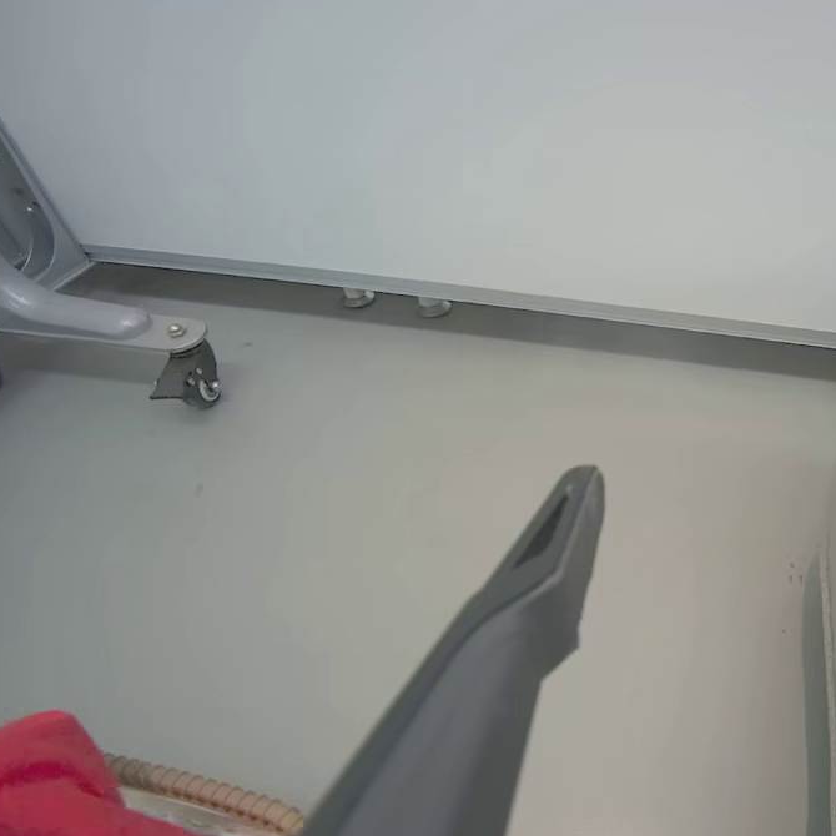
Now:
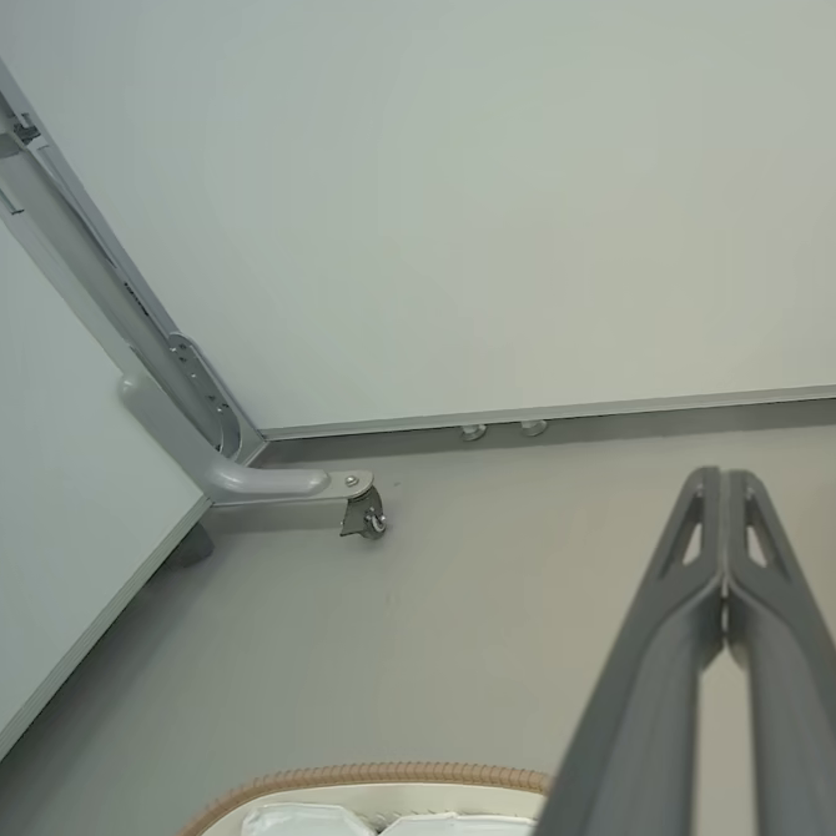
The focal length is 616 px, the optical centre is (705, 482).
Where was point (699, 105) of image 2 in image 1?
out of view
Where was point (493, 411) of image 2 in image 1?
[385, 277]
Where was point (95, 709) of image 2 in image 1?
out of view
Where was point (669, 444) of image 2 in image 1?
[599, 362]
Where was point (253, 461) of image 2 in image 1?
[68, 283]
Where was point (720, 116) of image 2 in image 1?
out of view
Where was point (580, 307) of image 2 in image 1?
[503, 162]
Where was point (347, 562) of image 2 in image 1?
[159, 431]
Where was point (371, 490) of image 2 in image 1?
[201, 347]
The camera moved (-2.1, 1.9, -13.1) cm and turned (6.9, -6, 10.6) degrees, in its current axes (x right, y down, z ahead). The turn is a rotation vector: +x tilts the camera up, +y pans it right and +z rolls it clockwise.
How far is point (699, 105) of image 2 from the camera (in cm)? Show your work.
Same point in image 1: out of view, so can't triangulate
Depth ≈ 60.3 cm
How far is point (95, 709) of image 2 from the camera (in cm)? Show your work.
Same point in image 1: out of view, so can't triangulate
Depth ≈ 67.6 cm
